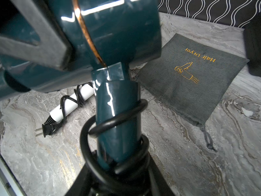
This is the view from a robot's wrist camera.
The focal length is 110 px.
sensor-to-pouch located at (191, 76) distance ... 13.1 inches
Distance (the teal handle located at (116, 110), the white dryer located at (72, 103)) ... 9.7 inches
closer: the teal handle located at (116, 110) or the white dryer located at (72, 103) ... the teal handle
